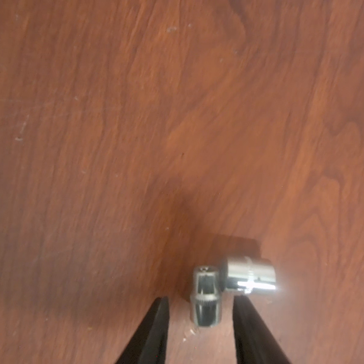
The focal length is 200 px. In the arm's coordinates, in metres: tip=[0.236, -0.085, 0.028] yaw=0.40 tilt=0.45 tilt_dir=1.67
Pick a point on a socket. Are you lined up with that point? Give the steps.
Socket: pixel (206, 296)
Where the gripper would land: (202, 297)
Gap right in the picture ~ 0.002 m
Gap up in the picture ~ 0.000 m
Picture right, in the arm's axes = (cos(yaw), sin(yaw)) = (cos(0.40), sin(0.40)) = (0.921, 0.389)
Picture up, in the arm's axes = (-sin(yaw), cos(yaw)) = (-0.389, 0.921)
Move = gap right * picture right + gap up * picture up = 0.002 * (0.921, 0.389) + 0.000 * (-0.389, 0.921) = (0.002, 0.001) m
Goal = tip + move = (0.236, -0.085) + (0.002, 0.001) = (0.238, -0.084) m
Length of the move = sqrt(0.002**2 + 0.001**2) = 0.002 m
Lined up (within 0.02 m)? 0.002 < 0.02, so yes
